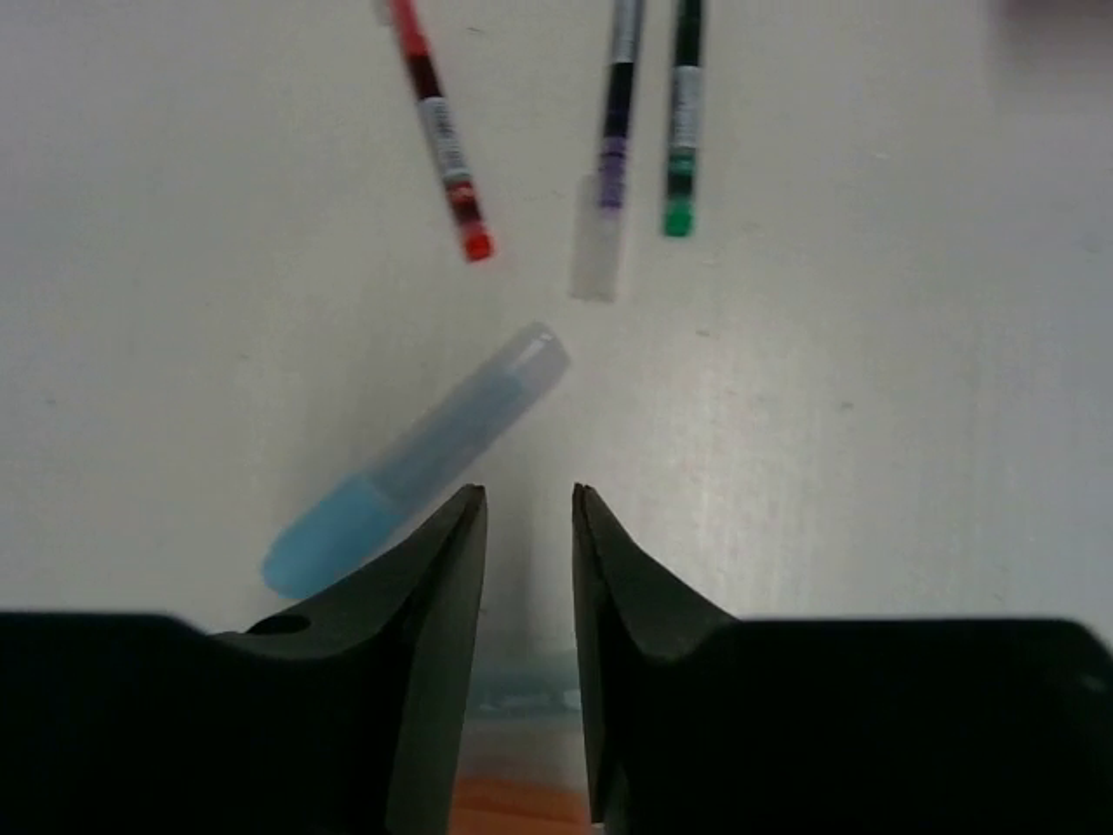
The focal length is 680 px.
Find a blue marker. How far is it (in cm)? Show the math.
Position in the image: (418, 460)
Edge pixels: (273, 590), (561, 347)
Apparent size = √((561 − 273)² + (590 − 347)²) = 377 px
Physical size ≈ 12.6 cm
Distance = focal length × physical size ÷ apparent size = 680 × 12.6 ÷ 377 = 22.7 cm
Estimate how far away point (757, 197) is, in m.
0.237
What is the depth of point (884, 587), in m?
0.221
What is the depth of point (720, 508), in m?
0.225
